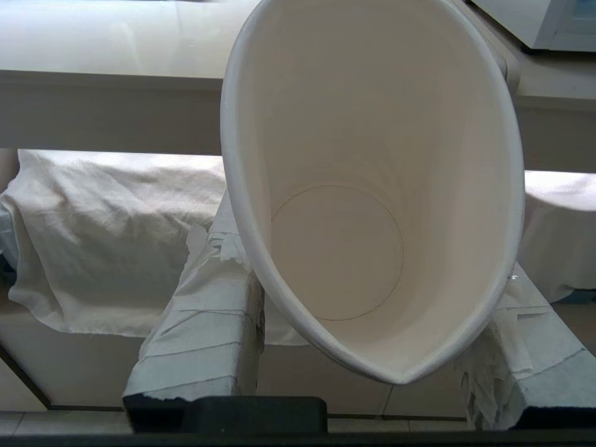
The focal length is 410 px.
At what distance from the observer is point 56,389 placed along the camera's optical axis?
1.004 meters

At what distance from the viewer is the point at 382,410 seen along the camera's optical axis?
1.023 m

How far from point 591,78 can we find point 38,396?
49.69 inches

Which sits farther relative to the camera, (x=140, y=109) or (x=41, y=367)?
(x=41, y=367)

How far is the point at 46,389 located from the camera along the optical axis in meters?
1.006

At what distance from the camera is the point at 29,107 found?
19.33 inches

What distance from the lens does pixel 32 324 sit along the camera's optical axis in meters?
0.819

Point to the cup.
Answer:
[371, 183]

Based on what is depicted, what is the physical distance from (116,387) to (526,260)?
0.936 meters

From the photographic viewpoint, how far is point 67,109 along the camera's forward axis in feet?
1.606

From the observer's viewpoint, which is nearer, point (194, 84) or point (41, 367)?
point (194, 84)

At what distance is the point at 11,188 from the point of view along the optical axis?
80.5 cm

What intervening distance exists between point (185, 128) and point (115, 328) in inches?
19.35

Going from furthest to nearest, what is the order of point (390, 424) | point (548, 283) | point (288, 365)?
point (390, 424) → point (288, 365) → point (548, 283)

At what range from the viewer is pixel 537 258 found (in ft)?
2.482

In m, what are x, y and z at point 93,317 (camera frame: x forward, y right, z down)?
(0.812, -0.396, 0.182)

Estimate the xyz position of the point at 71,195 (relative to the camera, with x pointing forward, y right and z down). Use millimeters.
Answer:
(794, -428, -53)

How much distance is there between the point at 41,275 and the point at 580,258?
3.385ft
